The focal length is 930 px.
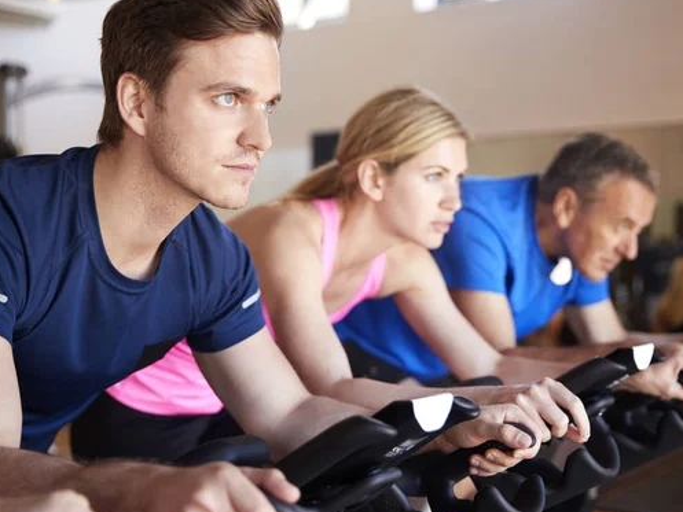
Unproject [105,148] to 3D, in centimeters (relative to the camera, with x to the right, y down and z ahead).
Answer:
(-34, -15, 132)

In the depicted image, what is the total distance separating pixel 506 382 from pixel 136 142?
3.50 feet

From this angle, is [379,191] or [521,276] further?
[521,276]

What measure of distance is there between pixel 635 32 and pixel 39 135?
137 inches

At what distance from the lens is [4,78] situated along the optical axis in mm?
3521

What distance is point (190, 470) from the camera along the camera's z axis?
2.41ft

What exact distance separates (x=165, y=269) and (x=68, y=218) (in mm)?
176

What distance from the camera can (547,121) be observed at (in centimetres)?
556

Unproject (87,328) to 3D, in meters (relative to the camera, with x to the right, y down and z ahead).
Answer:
(-0.35, 0.10, 1.26)

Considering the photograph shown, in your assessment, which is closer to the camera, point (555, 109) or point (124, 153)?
point (124, 153)

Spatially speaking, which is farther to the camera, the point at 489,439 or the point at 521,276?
the point at 521,276

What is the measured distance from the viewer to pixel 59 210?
1.21 m

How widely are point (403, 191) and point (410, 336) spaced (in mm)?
499

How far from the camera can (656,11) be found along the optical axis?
5243 mm

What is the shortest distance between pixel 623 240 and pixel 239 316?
1.38 meters

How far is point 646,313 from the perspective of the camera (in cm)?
529

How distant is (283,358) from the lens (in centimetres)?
148

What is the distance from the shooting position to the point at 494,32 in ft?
18.8

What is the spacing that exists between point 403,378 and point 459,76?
3.85 meters

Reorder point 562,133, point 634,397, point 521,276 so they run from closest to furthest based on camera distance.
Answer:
point 634,397, point 521,276, point 562,133

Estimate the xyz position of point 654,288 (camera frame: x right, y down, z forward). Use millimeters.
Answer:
(1756, 185, 5275)

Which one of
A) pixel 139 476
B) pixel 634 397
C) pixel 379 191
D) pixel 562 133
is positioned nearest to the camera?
pixel 139 476

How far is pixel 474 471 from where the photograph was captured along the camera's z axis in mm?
1215
